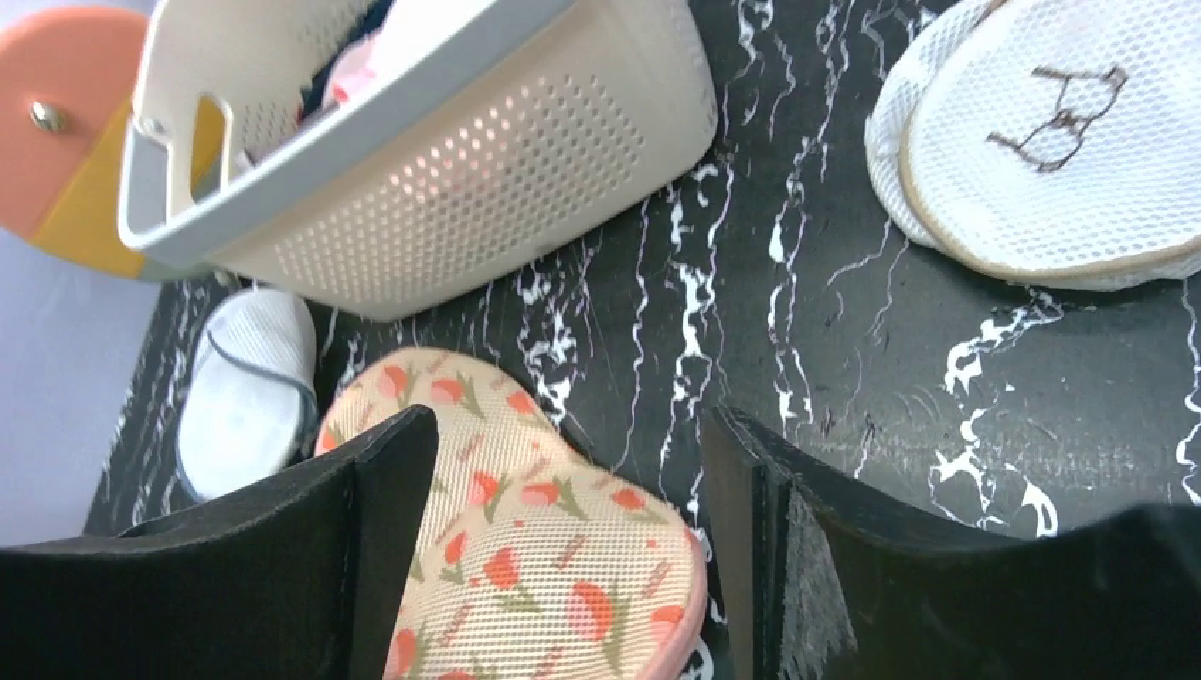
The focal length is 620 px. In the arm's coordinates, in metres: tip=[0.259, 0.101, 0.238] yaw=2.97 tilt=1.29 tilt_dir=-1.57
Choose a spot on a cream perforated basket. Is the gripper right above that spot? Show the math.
Cream perforated basket: pixel (544, 116)
Where the gripper would land: (787, 503)
Offset right in the picture ≈ -0.077 m
Offset up in the picture ≈ 0.196 m
Picture right, in the arm's axes = (cos(yaw), sin(yaw)) = (cos(2.97), sin(2.97)) = (-0.985, 0.171)
Picture up, in the arm's axes = (-sin(yaw), cos(yaw)) = (-0.171, -0.985)
Move = offset right × picture right + offset up × picture up = -0.077 × (-0.985, 0.171) + 0.196 × (-0.171, -0.985) = (0.042, -0.206) m
Goal = tip + move = (0.259, 0.101) + (0.042, -0.206) = (0.301, -0.105) m
Distance to move = √(0.042² + (-0.206)²) = 0.210 m
Lined up (within 0.02 m)? 0.210 ≥ 0.02, so no
